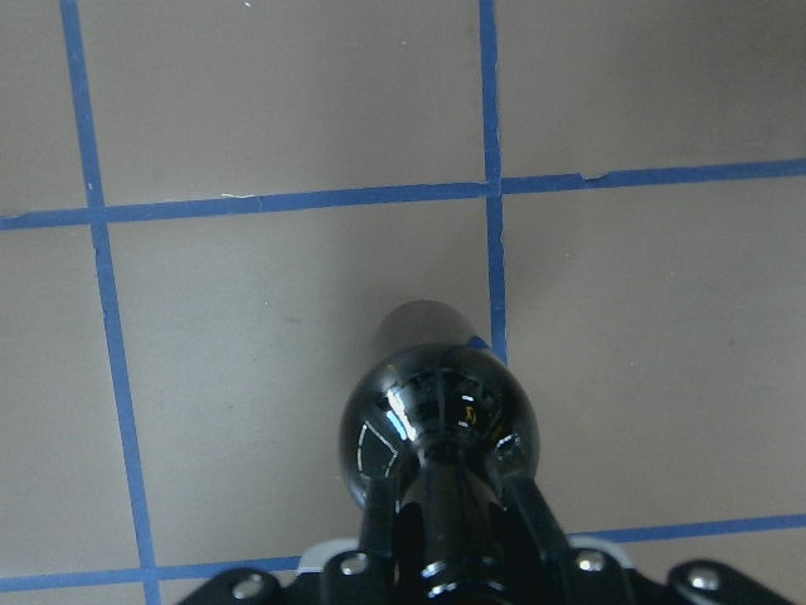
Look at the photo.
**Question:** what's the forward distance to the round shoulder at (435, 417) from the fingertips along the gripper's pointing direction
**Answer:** around 3.0cm

